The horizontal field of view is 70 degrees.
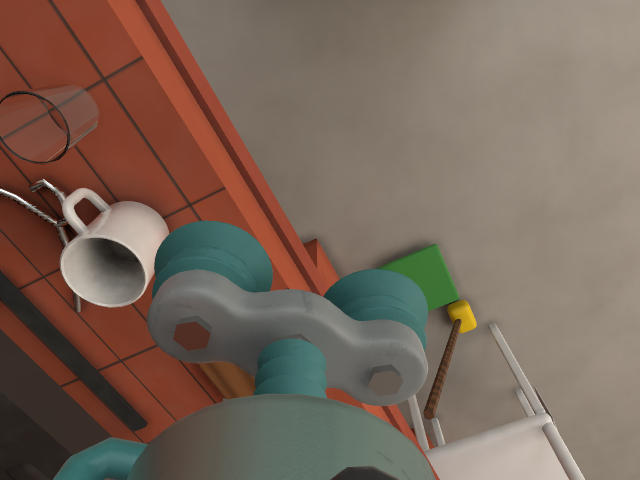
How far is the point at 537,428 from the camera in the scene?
1.336m

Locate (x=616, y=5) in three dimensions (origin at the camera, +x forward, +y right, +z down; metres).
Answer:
(1.247, 0.808, -0.639)

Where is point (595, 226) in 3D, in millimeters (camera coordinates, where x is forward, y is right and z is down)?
(1560, 939, -46)

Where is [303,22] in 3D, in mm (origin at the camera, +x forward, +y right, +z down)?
(1255, -45, -596)

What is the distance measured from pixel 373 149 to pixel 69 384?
1.043 meters

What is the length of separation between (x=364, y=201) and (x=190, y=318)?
1418mm

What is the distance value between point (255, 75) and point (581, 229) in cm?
119.1

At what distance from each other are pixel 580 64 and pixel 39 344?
4.850 feet

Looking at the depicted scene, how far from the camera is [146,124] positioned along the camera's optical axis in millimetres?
504

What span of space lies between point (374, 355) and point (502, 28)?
1401mm

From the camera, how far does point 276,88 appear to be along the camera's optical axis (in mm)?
1334

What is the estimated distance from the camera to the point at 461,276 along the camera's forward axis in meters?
1.645

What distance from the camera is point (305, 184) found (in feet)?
4.832

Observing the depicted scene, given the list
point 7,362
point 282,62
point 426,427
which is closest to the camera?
point 7,362

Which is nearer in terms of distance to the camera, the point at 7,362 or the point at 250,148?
the point at 7,362

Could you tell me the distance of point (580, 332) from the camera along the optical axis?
177.2 cm

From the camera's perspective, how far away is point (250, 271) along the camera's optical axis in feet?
0.393

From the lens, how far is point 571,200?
151.3 centimetres

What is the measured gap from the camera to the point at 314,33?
126.8 centimetres

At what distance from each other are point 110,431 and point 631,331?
186.3 cm

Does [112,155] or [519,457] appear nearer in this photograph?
[112,155]

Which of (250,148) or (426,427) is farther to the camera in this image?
(426,427)

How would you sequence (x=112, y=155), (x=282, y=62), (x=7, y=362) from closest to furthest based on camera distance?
1. (x=112, y=155)
2. (x=7, y=362)
3. (x=282, y=62)
